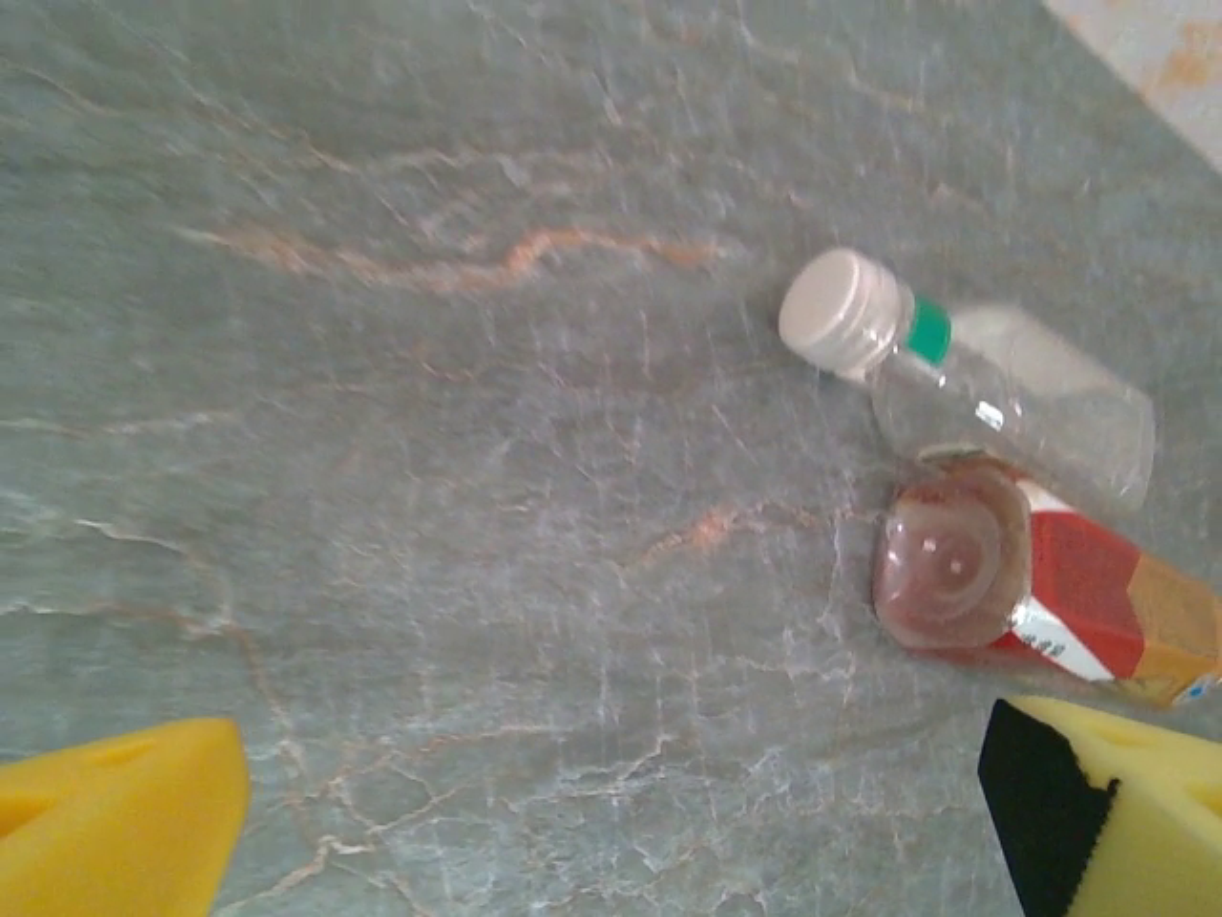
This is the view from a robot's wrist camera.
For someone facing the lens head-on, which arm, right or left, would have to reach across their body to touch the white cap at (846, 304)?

Right

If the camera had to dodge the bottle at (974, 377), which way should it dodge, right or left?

Left

